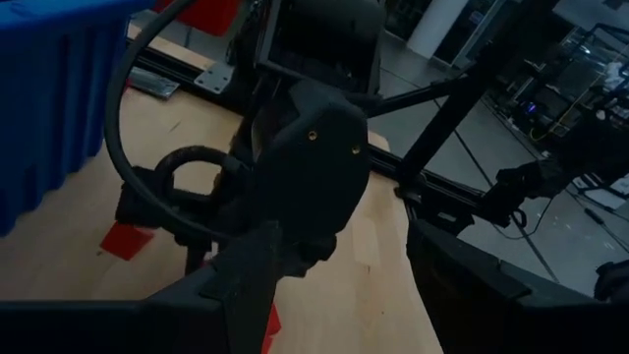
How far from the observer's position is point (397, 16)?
5.43 m

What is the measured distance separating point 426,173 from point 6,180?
64.0 centimetres

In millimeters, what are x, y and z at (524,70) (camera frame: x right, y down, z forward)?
(3470, -1828, 5254)

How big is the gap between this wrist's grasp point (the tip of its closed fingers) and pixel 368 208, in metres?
0.44

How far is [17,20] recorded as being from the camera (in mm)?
162

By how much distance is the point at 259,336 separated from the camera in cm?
8.4

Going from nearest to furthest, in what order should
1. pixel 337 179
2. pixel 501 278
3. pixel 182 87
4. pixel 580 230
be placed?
pixel 501 278 → pixel 337 179 → pixel 182 87 → pixel 580 230

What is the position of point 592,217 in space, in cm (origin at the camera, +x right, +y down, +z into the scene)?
(326.1, 45.0, 371.8)

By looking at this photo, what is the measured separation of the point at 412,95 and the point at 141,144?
42.5 cm

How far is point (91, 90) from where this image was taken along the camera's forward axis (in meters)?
0.29

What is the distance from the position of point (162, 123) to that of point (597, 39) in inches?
245.95

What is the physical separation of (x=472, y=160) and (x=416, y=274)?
141.74 inches

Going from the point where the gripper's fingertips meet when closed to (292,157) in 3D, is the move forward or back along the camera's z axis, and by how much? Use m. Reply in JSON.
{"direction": "forward", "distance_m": 0.049}

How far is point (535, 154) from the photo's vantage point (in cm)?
455.5

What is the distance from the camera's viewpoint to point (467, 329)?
0.07 m

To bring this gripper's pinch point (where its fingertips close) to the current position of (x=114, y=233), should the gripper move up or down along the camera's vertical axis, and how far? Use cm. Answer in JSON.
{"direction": "down", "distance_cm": 3.3}

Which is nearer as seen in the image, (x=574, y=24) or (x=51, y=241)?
(x=51, y=241)

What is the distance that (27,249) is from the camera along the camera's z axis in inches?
10.69

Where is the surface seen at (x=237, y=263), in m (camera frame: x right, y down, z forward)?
(-0.018, 0.019, 0.073)

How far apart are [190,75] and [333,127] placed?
1.745ft

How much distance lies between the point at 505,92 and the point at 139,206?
6.37 metres

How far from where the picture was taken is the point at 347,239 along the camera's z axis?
0.46 metres

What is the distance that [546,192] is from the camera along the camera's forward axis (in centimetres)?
64.6

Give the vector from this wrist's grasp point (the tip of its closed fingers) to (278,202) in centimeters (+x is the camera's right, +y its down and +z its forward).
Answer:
(-3.0, -0.7, 6.0)

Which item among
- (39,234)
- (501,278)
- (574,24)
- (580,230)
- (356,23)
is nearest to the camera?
(501,278)

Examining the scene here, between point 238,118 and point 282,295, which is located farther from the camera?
point 238,118
